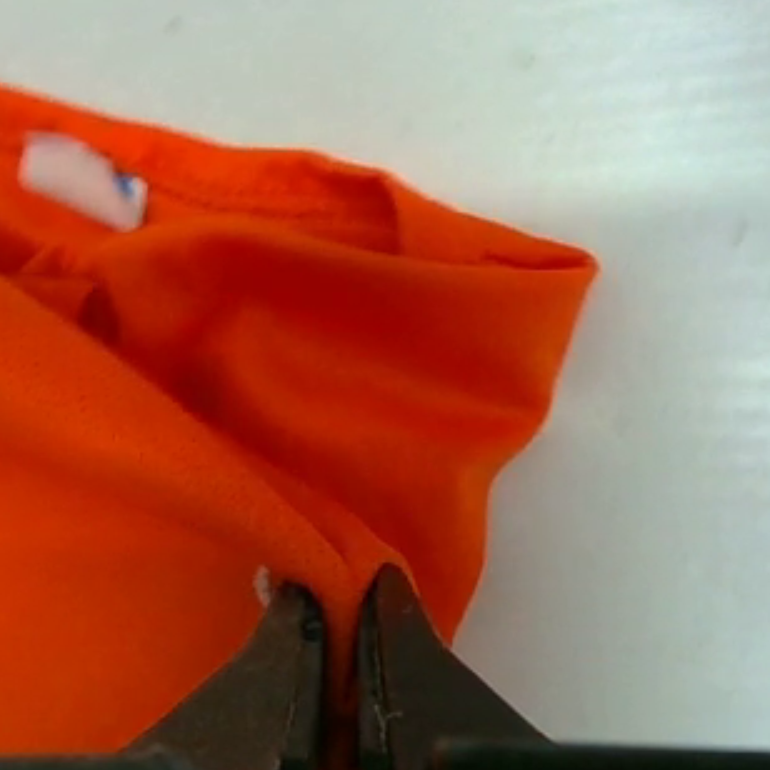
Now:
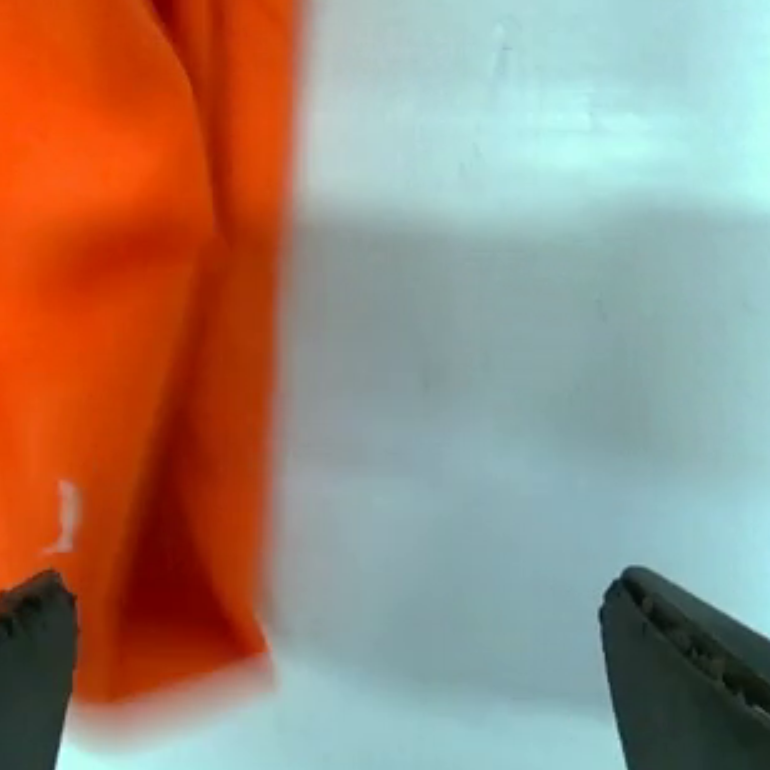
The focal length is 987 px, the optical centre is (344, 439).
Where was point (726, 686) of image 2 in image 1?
on the gripper
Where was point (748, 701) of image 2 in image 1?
on the gripper
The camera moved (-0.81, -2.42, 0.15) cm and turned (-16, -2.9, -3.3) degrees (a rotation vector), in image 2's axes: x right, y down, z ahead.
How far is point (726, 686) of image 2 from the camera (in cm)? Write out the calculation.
Same point in image 1: it moves with the camera, so can't triangulate
Depth ≈ 10.1 cm
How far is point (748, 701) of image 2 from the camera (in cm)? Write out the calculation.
Same point in image 1: it moves with the camera, so can't triangulate
Depth ≈ 9.5 cm
